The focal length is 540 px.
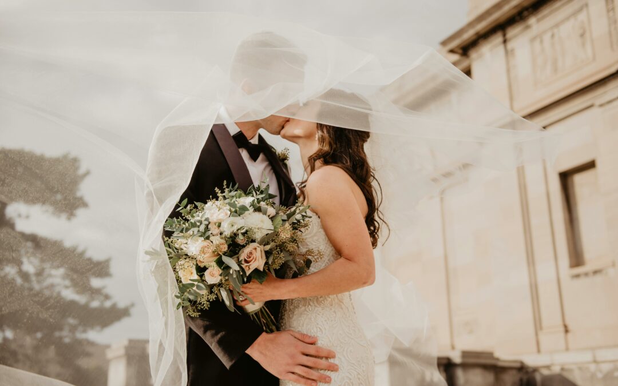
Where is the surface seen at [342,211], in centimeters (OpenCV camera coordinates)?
(17, 9, 278)

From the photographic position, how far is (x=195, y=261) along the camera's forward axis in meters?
2.48

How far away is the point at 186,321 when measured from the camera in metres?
2.70

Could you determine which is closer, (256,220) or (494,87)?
(256,220)

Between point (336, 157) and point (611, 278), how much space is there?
954 centimetres

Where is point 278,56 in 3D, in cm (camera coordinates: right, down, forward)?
(-16, -73, 287)

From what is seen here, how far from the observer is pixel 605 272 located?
1061 centimetres

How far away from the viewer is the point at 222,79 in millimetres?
2660

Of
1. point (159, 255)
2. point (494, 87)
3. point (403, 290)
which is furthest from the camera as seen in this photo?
point (494, 87)

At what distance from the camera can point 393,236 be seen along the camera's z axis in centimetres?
394

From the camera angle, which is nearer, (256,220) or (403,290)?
(256,220)

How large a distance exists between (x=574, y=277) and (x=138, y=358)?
10.8 metres

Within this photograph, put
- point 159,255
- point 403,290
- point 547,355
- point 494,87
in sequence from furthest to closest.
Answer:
point 494,87, point 547,355, point 403,290, point 159,255

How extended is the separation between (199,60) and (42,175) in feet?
3.14

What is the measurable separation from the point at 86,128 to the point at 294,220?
44.0 inches

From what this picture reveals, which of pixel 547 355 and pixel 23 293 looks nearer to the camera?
pixel 23 293

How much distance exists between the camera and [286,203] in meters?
3.24

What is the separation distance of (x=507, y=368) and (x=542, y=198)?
3.98 m

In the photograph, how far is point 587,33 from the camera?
11820 millimetres

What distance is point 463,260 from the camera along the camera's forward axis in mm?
14055

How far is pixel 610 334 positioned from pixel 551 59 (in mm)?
6306

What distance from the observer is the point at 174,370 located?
2490mm

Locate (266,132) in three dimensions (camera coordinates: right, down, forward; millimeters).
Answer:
(-284, -410, 3631)
